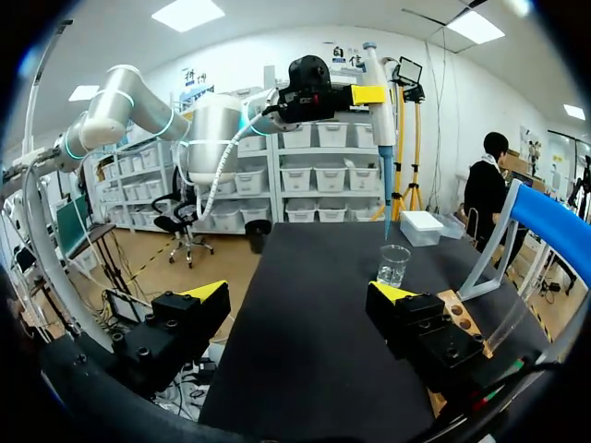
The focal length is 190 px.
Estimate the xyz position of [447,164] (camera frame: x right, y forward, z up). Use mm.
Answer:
(2024, 2035, 696)

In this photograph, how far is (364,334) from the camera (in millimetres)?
275

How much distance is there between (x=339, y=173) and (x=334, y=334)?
1.572 metres

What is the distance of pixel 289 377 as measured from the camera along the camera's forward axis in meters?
0.210

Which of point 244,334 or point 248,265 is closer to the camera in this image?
point 244,334

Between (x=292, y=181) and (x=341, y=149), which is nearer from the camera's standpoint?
(x=341, y=149)

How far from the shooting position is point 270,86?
1.484 m

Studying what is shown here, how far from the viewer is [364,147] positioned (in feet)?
5.481

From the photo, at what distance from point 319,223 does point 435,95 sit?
8.325ft

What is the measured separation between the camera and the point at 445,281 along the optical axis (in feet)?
1.149

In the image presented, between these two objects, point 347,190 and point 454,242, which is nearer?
point 454,242

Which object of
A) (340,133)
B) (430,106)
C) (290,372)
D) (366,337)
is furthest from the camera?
(430,106)

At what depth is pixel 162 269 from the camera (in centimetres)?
158.1

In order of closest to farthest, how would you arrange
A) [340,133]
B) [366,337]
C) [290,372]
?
1. [290,372]
2. [366,337]
3. [340,133]

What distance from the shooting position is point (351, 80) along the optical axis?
1483mm

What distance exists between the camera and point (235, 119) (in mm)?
349

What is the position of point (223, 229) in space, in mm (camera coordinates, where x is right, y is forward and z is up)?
(-850, 2050, -152)

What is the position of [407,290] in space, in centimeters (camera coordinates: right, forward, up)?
(23.6, 35.6, -16.3)

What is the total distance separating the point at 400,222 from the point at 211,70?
2744 mm

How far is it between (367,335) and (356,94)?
362 mm

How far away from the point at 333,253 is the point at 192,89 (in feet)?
9.134

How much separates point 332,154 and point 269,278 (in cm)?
187.6

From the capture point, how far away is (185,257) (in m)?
1.790
